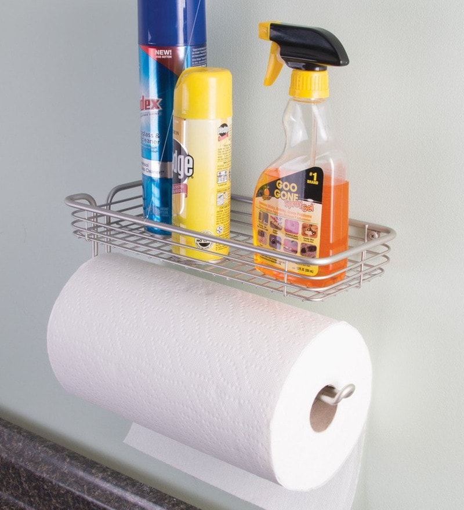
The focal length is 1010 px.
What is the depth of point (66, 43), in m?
1.143
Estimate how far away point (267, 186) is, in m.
0.891
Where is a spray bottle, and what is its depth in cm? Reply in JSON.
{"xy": [303, 163], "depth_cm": 87.5}
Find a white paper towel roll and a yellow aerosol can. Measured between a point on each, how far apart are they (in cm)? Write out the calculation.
White paper towel roll: pixel (210, 367), depth ≈ 86.6 cm
Yellow aerosol can: pixel (202, 161), depth ≈ 90.8 cm
Difference in the image plane ≈ 18.1 cm
Depth difference = 90.8 - 86.6 = 4.2 cm
Straight-line distance = sqrt(difference in the image plane^2 + depth difference^2) = sqrt(18.1^2 + 4.2^2) = 18.6 cm
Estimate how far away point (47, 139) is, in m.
1.221
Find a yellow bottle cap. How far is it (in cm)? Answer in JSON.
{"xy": [203, 94], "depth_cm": 88.7}
